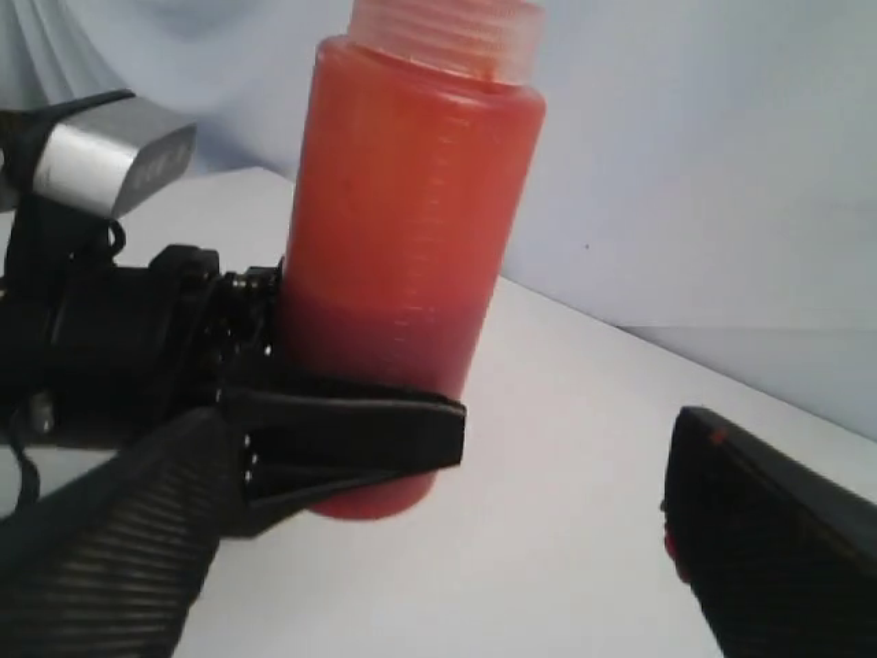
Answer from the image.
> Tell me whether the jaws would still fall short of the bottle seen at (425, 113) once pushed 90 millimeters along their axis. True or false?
false
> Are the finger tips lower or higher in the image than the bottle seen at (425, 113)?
lower
